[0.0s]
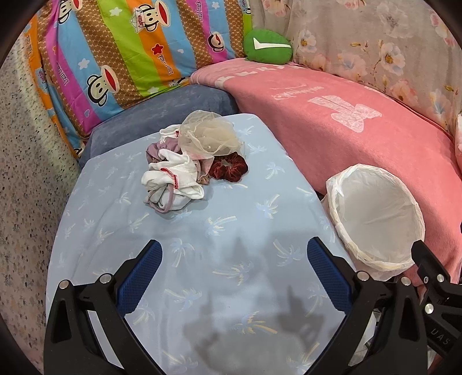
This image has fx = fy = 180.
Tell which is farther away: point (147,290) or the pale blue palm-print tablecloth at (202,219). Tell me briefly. The pale blue palm-print tablecloth at (202,219) is farther.
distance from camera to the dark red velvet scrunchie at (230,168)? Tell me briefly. I'd say 35.5 cm.
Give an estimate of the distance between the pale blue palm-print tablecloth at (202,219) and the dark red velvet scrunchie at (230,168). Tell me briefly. About 11.9 cm.
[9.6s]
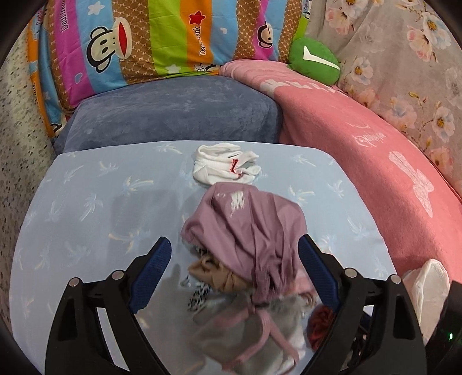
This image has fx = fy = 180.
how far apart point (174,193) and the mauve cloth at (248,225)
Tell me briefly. Somewhere around 13.5 cm.
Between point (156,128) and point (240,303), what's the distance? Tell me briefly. Close to 41.2 cm.
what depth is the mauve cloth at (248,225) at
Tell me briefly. It's 14.2 cm away.
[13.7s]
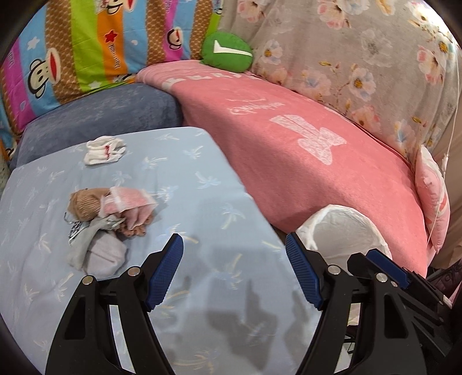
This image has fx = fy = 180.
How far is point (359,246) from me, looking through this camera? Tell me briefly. It's 34.1 cm away.
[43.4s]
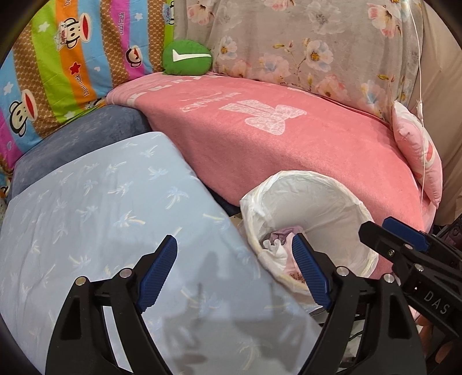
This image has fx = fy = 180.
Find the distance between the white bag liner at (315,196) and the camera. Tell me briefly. Depth: 37.1 cm.
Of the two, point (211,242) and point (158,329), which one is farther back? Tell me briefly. point (211,242)
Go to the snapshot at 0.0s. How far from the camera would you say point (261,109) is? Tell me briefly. Looks like 61.6 cm.
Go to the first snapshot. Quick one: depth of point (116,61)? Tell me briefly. It's roughly 58.3 cm from the lens.
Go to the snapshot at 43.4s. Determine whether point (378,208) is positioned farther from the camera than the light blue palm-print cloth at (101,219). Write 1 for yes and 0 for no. 1
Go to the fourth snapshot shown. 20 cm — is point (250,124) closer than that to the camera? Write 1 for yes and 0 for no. 0
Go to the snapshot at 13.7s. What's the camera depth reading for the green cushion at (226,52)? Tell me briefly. 89.0 cm, roughly.
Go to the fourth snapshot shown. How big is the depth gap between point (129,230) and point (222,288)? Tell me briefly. Looks like 4.3 cm.
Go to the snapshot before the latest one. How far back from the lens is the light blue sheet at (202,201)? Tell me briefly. 29.1 cm from the camera.
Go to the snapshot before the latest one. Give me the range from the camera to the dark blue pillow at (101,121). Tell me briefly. Maybe 44.2 cm.
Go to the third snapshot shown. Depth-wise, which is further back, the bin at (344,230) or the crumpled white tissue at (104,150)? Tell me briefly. My answer is the bin.
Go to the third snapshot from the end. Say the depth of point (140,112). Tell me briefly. 38.4 cm, roughly.
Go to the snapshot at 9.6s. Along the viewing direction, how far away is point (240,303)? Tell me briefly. Roughly 15.5 cm.
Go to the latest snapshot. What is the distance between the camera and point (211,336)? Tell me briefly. I'd say 14.8 cm.
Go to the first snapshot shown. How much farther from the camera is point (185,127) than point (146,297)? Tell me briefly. 10.4 cm.
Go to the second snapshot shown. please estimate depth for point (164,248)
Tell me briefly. I'd estimate 9.9 cm.
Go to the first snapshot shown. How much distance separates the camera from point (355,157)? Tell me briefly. It's roughly 37.5 cm from the lens.
